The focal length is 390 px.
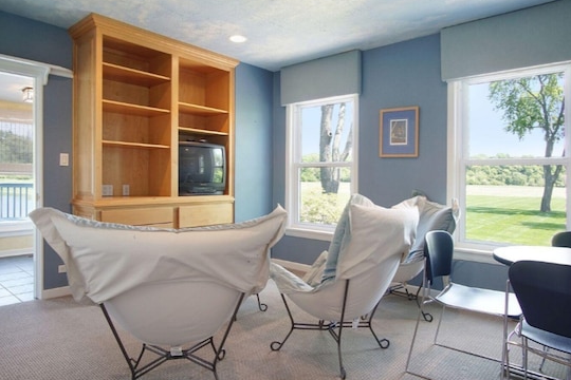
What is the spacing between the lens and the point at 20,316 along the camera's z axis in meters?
3.17

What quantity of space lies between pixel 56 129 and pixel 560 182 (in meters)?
4.35

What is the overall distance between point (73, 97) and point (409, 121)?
126 inches

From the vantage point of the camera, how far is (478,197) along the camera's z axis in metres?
3.52

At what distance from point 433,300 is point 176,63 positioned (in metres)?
3.31

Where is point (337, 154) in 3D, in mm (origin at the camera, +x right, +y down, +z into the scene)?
(616, -412, 4577)

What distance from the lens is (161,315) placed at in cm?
170

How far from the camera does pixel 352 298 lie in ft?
7.08

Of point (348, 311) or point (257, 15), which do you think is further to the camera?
point (257, 15)

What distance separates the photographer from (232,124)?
15.2ft

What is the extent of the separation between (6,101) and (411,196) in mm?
5698

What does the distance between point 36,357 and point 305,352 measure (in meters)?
1.64

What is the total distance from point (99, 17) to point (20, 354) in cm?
267

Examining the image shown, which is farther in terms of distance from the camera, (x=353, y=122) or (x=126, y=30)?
(x=353, y=122)

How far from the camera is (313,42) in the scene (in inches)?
159

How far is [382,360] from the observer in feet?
7.66

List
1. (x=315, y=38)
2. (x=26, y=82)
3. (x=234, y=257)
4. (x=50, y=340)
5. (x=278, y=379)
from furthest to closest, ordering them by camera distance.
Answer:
1. (x=26, y=82)
2. (x=315, y=38)
3. (x=50, y=340)
4. (x=278, y=379)
5. (x=234, y=257)

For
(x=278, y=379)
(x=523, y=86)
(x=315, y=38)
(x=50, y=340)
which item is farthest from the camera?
(x=315, y=38)

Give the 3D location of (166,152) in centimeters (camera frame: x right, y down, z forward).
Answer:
(-121, -38, 409)

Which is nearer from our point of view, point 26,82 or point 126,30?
point 126,30

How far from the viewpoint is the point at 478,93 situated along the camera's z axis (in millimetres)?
3513

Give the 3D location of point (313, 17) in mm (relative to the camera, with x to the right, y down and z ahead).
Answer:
(244, -1475, 3392)

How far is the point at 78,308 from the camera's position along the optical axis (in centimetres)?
333
